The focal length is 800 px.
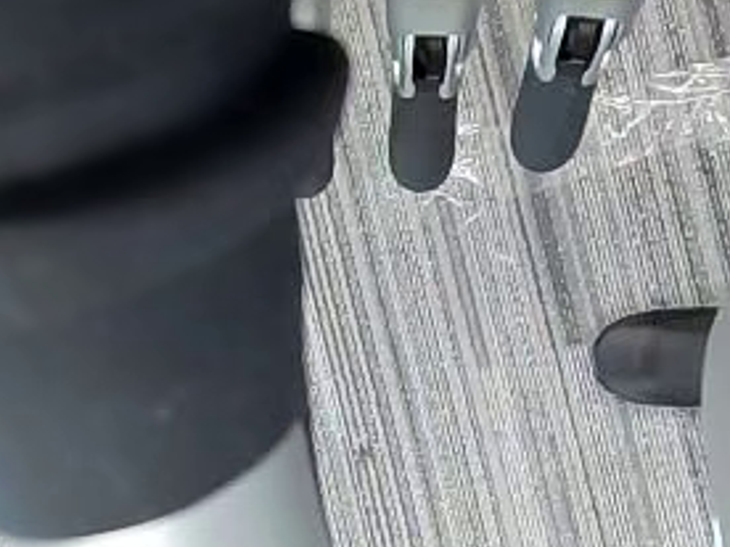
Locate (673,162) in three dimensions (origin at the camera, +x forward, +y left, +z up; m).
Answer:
(0.575, -0.212, 0.075)

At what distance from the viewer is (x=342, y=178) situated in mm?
645

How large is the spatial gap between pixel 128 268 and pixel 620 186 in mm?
575

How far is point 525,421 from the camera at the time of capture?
0.590m

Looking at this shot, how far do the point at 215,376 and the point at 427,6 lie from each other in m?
0.107

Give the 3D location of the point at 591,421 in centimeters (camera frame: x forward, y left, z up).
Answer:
(57.7, -16.2, -10.7)

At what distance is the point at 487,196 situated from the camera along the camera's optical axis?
611 millimetres

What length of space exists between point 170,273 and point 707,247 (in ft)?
1.880

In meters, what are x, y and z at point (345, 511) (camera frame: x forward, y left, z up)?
(0.626, 0.017, -0.191)

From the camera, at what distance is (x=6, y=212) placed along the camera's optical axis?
0.042 meters

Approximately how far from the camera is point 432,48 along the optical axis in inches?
6.35

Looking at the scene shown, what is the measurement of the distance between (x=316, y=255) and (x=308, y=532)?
1.922ft

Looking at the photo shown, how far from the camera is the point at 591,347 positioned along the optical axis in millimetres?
581

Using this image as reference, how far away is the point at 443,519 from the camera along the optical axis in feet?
1.976

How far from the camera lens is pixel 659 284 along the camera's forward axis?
572 mm

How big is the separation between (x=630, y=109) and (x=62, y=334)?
58.9 centimetres

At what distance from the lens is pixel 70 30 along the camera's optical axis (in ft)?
0.129

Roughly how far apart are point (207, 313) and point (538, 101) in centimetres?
14.0
